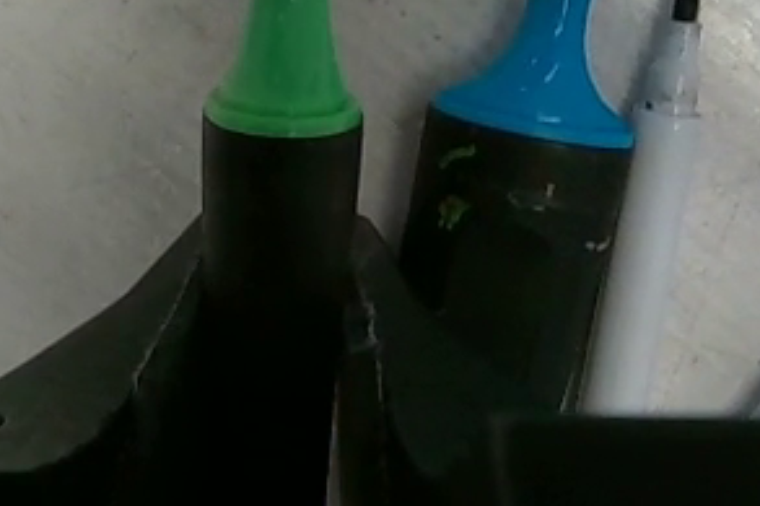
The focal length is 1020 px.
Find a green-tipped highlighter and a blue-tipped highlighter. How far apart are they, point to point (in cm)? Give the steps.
Green-tipped highlighter: pixel (284, 118), depth ≈ 11.0 cm
Blue-tipped highlighter: pixel (525, 151), depth ≈ 12.9 cm
Difference across the image ≈ 3.0 cm
Depth difference = 12.9 - 11.0 = 1.9 cm
Total distance = √(difference across the image² + depth difference²) = √(3.0² + 1.9²) = 3.6 cm
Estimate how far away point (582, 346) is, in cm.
13.9
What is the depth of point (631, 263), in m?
0.143
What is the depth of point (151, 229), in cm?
15.3
